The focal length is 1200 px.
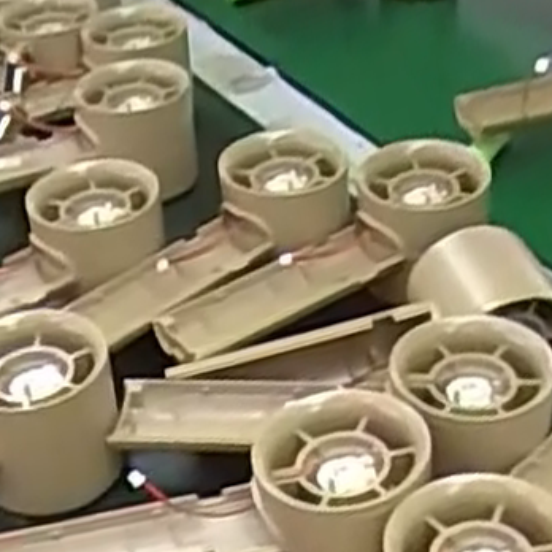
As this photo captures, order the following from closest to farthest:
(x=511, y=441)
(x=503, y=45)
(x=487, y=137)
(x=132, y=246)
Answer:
(x=511, y=441) < (x=132, y=246) < (x=487, y=137) < (x=503, y=45)

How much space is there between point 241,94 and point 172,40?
64 millimetres

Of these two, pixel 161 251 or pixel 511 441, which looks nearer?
pixel 511 441

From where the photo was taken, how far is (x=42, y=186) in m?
0.54

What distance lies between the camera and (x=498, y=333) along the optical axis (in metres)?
0.43

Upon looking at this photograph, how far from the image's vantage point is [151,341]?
48.9 centimetres

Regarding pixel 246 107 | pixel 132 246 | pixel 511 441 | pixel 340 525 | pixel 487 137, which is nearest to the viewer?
pixel 340 525

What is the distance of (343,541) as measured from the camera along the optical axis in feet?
1.20

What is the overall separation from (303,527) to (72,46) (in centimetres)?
38.5

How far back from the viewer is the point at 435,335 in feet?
1.43

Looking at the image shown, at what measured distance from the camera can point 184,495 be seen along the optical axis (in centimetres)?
40.9

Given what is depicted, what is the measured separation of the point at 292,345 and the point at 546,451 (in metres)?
0.11

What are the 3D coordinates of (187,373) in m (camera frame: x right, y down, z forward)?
(-0.034, 0.038, 0.463)

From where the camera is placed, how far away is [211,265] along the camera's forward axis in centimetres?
51.8

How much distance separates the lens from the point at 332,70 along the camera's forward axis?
0.91 meters

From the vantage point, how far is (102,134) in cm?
60.0

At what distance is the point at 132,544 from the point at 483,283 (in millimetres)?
183

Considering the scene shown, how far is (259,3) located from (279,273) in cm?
36.9

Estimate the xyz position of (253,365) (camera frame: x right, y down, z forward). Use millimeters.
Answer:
(-9, 34, 452)

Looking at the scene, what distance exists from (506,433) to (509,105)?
27.7 cm

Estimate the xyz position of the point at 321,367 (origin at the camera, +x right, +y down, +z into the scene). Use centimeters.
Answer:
(1.8, 3.5, 46.5)

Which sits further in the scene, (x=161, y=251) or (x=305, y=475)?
(x=161, y=251)

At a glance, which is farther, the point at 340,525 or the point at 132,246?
the point at 132,246
